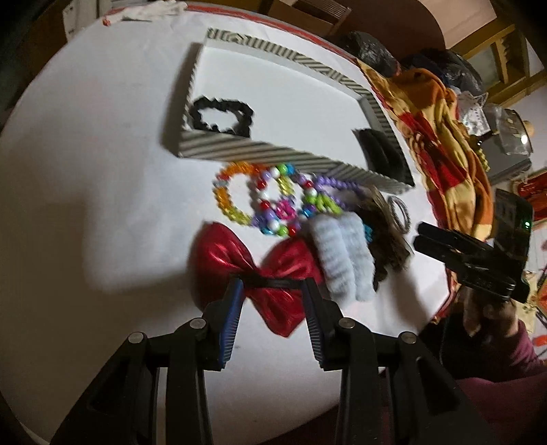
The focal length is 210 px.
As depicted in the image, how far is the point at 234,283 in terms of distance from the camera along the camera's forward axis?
112mm

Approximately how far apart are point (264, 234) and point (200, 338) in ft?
0.375

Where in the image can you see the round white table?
(84, 170)

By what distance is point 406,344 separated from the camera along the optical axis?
5.8 centimetres

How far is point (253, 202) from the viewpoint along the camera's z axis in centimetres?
18.0

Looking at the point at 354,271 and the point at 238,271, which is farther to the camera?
the point at 354,271

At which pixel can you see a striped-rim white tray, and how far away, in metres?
(259,150), 0.167 metres

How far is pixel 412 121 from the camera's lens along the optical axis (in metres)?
0.463

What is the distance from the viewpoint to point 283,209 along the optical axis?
185mm

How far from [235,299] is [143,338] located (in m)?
0.049

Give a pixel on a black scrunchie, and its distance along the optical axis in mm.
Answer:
(218, 113), 191 mm

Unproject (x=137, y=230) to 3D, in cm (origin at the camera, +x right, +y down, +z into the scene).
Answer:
(-9.9, 0.5, 13.0)

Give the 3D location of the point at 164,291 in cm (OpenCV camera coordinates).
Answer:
(-7.6, 4.7, 12.7)

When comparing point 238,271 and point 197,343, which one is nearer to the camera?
point 197,343

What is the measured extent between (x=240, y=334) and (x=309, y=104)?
0.976 feet

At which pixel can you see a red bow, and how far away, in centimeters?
(252, 270), 14.8 centimeters

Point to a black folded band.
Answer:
(381,153)

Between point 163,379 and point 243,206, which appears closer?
point 163,379

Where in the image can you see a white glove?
[149, 11]

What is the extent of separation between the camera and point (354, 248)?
0.559 feet

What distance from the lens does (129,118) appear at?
0.148 metres

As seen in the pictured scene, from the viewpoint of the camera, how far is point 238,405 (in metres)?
0.118

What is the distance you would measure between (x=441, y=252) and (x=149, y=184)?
277mm
